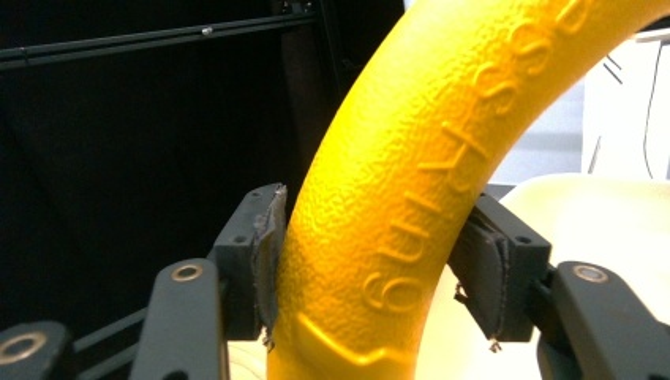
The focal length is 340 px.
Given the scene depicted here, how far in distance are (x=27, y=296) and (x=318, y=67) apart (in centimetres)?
122.3

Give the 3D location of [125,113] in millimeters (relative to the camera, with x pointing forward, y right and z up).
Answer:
(969, -592, 221)

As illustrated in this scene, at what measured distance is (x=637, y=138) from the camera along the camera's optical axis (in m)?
1.900

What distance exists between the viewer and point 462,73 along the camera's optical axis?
2.56 inches

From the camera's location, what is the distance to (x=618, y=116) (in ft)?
7.341

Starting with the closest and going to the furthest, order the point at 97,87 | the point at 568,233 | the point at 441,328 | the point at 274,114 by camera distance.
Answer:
the point at 441,328 < the point at 568,233 < the point at 97,87 < the point at 274,114

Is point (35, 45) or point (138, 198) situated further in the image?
point (138, 198)

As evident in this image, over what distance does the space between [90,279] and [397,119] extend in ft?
4.006

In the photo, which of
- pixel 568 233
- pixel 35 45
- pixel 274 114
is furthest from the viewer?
pixel 274 114

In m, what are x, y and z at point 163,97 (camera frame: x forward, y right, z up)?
(1.030, -0.513, 0.282)

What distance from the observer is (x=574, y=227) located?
0.236 m

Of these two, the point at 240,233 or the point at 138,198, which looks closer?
the point at 240,233

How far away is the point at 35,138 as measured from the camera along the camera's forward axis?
0.854 metres

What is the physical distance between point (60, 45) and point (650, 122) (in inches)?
108.17

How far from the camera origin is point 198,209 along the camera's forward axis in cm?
118.3

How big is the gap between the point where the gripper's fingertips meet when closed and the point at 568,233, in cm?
20.0

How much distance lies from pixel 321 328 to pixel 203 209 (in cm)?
120.9

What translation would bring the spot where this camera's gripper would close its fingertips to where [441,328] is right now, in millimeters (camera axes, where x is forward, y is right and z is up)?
(80, 52, -69)

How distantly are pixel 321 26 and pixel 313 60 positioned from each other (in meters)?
0.140

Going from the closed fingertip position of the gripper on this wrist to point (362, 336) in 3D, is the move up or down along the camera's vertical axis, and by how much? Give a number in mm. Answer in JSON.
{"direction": "down", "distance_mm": 23}

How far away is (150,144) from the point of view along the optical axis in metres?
1.034

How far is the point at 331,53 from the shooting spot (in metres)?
1.370

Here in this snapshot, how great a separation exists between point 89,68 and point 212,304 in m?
1.082

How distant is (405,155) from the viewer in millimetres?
68

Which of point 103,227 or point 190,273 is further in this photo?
point 103,227

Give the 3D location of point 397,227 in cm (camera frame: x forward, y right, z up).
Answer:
(7.0, 1.3, -0.7)

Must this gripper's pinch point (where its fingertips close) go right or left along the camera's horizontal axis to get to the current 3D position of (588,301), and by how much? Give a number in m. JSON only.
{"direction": "right", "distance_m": 0.036}
